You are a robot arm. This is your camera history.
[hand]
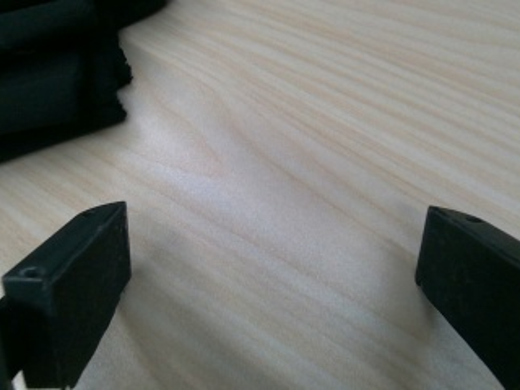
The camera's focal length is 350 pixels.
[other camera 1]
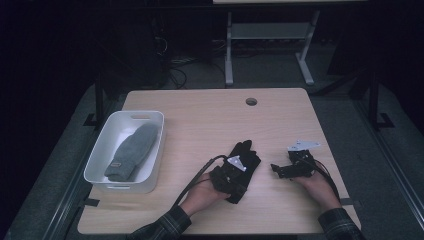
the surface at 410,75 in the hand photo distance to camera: 14.4 cm
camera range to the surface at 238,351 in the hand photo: 9.4 cm
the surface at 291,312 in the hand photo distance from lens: 9.9 cm
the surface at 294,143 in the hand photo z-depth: 12.6 cm
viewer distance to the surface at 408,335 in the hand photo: 9.9 cm
